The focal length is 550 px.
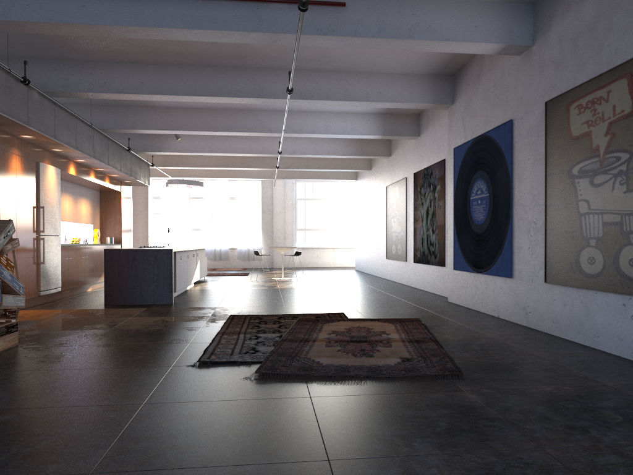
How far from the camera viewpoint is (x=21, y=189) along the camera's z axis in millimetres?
8683

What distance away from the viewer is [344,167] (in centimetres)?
1808

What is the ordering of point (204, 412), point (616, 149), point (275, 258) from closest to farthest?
point (204, 412) < point (616, 149) < point (275, 258)

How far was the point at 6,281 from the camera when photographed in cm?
555

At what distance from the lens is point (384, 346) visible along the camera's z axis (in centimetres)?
541

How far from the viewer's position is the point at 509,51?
691 centimetres

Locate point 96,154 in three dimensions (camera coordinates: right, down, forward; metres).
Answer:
(-4.85, -1.88, 10.89)

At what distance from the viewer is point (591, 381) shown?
13.6 ft

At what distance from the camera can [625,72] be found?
16.3 feet

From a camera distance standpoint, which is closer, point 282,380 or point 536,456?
point 536,456

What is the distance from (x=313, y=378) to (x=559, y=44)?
4.61 meters

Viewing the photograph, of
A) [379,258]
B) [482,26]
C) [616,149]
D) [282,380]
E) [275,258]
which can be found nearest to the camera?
[282,380]

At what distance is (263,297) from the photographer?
10693 millimetres

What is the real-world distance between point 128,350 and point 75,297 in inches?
240

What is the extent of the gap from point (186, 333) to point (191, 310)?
2.31 metres

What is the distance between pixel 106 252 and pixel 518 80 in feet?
23.2

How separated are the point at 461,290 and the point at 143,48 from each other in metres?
6.28

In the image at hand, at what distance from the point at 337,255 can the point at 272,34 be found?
17.8 m

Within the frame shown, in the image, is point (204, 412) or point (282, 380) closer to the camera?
point (204, 412)

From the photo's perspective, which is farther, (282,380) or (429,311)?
(429,311)

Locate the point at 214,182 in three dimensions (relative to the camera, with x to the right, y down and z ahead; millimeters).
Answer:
(-5287, -2831, 23029)

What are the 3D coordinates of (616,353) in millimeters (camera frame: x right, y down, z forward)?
(2594, 976, 5140)

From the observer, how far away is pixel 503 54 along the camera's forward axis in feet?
23.0
